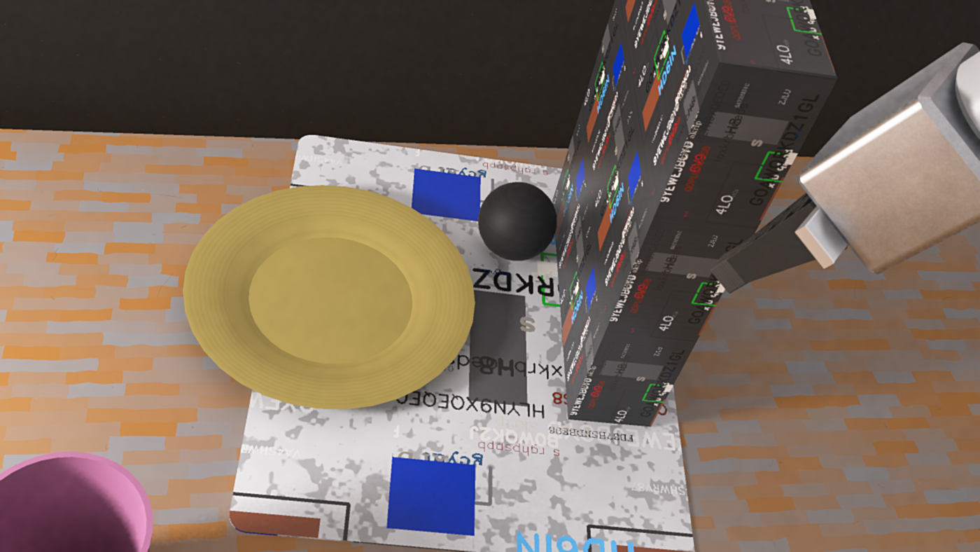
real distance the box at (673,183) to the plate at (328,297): 28.2 cm.
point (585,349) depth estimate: 66.0 cm.
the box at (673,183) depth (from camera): 52.5 cm.
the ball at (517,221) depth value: 72.9 cm.
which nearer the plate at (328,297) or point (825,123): The plate at (328,297).
